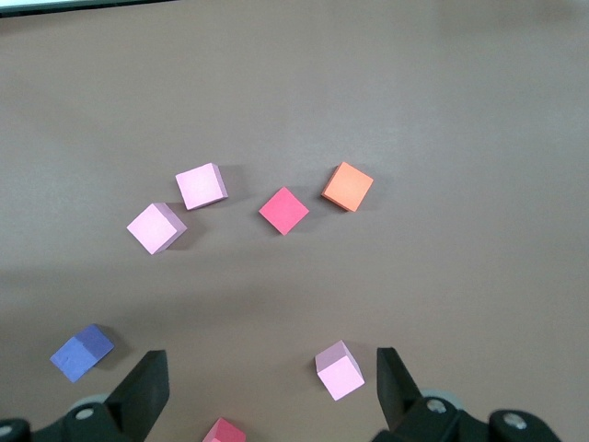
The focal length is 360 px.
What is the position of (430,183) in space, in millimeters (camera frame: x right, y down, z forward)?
(242, -70, 644)

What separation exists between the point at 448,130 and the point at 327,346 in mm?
454

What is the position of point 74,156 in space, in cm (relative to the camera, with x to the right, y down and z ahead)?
(-39.7, -11.8, 62.9)

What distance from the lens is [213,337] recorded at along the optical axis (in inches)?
26.00

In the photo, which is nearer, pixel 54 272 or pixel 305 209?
pixel 305 209

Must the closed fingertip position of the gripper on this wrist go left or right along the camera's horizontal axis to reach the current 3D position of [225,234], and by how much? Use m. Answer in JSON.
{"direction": "left", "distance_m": 0.119}

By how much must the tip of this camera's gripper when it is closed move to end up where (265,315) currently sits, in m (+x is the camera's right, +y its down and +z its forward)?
(-0.047, 0.112, 0.495)

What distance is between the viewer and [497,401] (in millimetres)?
681

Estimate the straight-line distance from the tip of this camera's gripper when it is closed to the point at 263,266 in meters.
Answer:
0.491

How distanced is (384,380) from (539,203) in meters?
0.667

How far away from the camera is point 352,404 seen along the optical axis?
0.677 metres

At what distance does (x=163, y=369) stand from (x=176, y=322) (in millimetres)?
554

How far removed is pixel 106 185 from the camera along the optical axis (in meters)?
0.634

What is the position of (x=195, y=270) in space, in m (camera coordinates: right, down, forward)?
(-0.185, 0.087, 0.650)

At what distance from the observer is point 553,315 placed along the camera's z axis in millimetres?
669

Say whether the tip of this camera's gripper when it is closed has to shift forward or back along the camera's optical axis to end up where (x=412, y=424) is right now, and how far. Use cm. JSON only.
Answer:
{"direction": "back", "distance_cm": 6.9}

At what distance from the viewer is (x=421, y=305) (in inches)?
26.08

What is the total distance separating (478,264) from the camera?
658 millimetres

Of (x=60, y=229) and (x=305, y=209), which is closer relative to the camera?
(x=305, y=209)

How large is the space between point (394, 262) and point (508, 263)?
0.215 metres

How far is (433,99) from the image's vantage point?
632 mm

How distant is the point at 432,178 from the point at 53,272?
710 millimetres

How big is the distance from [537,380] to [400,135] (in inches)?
21.20

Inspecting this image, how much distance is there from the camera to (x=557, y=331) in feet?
2.205

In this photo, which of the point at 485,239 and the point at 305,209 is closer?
the point at 305,209
